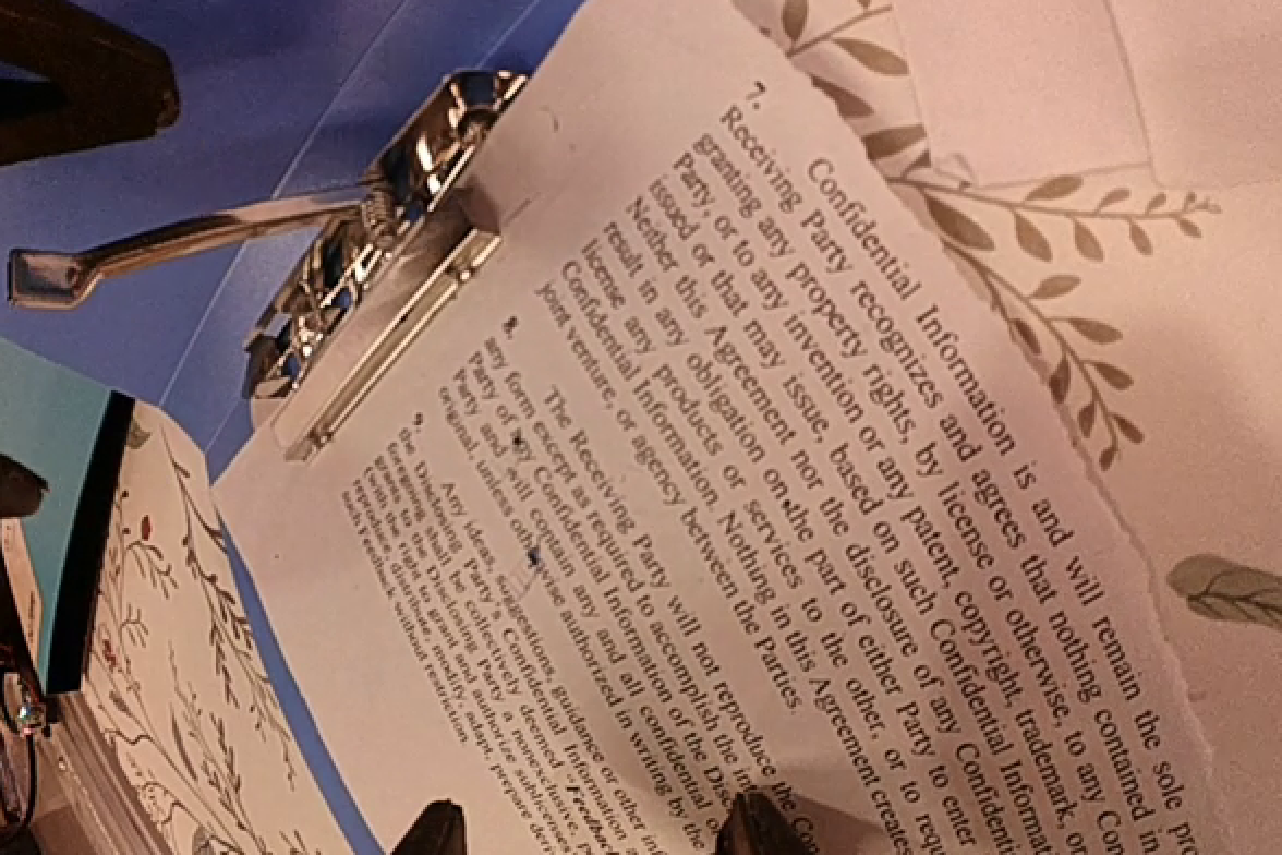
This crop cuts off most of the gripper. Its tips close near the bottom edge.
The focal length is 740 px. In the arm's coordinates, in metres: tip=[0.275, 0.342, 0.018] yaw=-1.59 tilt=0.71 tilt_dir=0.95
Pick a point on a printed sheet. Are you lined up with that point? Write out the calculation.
Printed sheet: pixel (803, 498)
Where the gripper would land, going straight down: (642, 795)
Offset right in the picture ≈ 0.023 m
Offset up in the picture ≈ 0.045 m
Picture right, in the arm's axes = (cos(yaw), sin(yaw)) = (cos(-1.59), sin(-1.59)) = (-0.019, -1.000)
Picture up, in the arm's axes = (-sin(yaw), cos(yaw)) = (1.000, -0.019)
Move = offset right × picture right + offset up × picture up = 0.023 × (-0.019, -1.000) + 0.045 × (1.000, -0.019) = (0.045, -0.024) m
Target = tip + move = (0.275, 0.342) + (0.045, -0.024) = (0.320, 0.318) m
Distance to move = √(0.045² + (-0.024)²) = 0.051 m
Lined up (within 0.02 m)? 0.051 ≥ 0.02, so no
